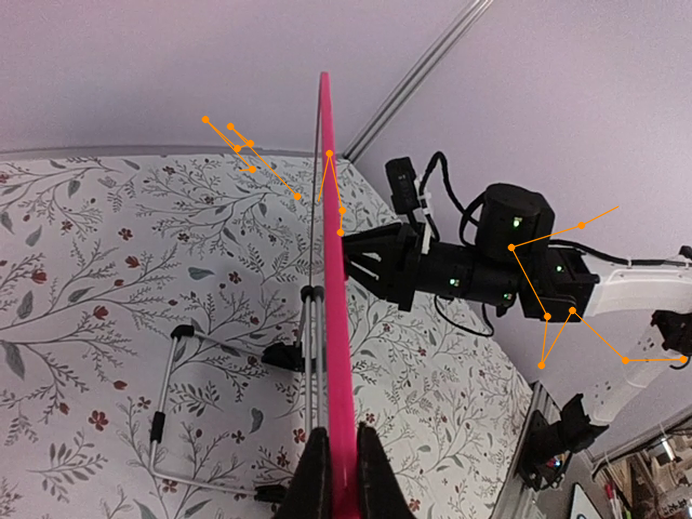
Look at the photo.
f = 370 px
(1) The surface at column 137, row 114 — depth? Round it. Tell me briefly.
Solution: The depth is 0.44 m.
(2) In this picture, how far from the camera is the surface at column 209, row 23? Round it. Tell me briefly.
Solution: 0.40 m from the camera.
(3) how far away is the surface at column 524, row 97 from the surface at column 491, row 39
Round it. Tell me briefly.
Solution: Best guess: 0.16 m.
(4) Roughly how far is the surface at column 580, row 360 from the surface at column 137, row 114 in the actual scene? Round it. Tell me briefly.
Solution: roughly 0.97 m
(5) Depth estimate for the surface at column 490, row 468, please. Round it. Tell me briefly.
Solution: Looks like 0.47 m.
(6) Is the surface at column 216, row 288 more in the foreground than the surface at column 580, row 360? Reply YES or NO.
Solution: YES.
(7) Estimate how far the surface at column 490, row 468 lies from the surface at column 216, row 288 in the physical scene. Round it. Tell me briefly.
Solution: Roughly 0.48 m.
